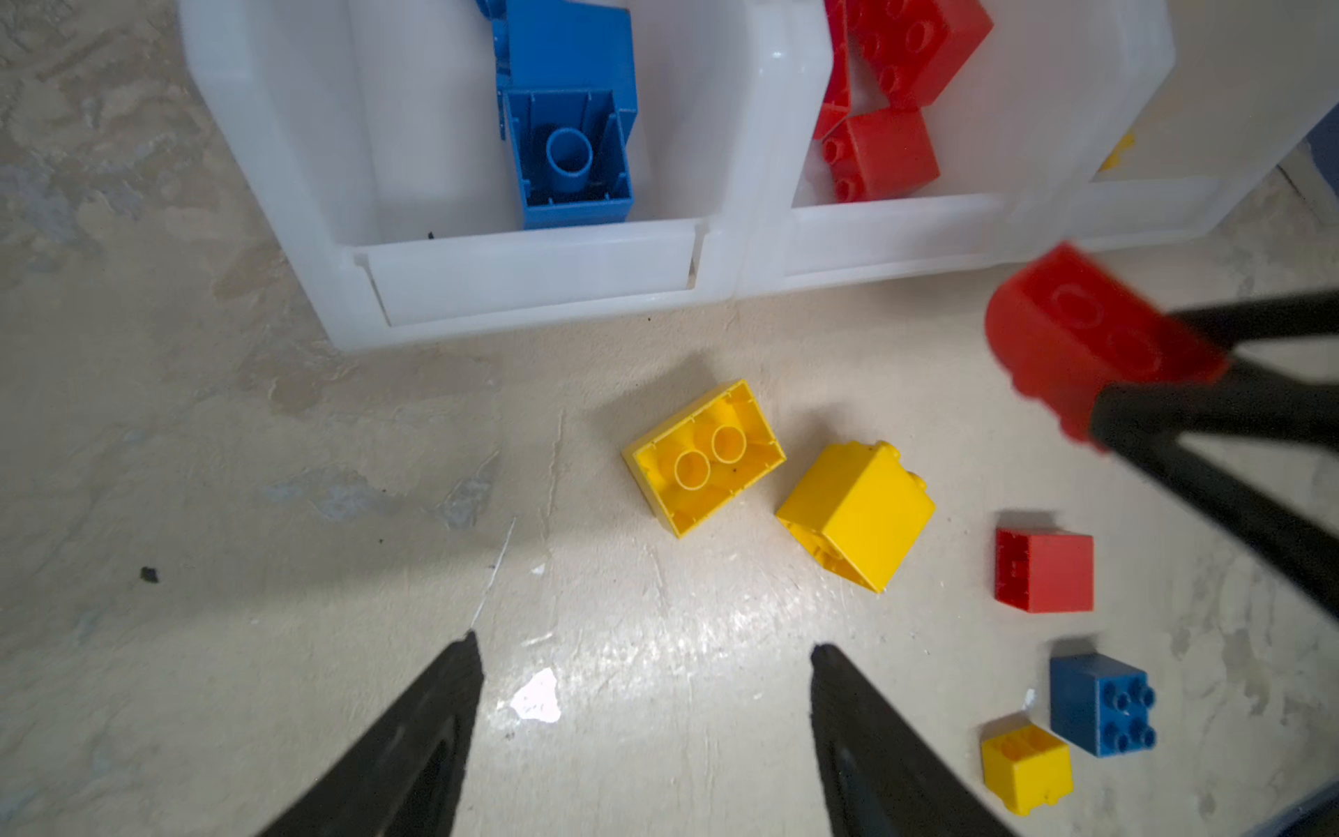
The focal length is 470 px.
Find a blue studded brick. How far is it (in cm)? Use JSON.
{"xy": [1102, 703], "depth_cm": 20.3}
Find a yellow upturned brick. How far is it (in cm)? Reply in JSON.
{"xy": [701, 456], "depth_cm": 16.2}
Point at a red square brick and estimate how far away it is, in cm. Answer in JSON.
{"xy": [1045, 571], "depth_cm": 20.5}
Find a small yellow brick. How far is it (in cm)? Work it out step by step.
Pixel: (1026, 767)
Endpoints: (983, 777), (1070, 759)
Span in the image = √((1070 − 983)² + (777 − 759)²) = 89 px
Physical span ≈ 3.6 cm
Distance from the camera = focal length × physical span / span in the image = 470 × 3.6 / 89 = 19.0 cm
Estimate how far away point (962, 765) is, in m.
0.21
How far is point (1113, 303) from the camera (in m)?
0.13
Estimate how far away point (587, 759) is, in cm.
16.8
